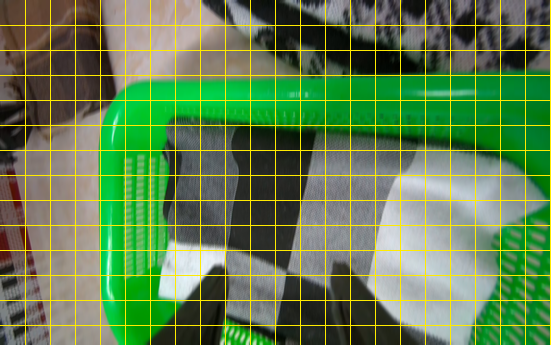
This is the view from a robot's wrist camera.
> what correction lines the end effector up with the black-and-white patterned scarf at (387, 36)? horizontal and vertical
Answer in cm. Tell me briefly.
8.9 centimeters right and 10.9 centimeters up.
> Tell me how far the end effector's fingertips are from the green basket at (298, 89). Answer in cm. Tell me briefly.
10.4 centimeters from the fingertips.
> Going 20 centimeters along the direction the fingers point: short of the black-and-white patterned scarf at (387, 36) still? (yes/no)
No
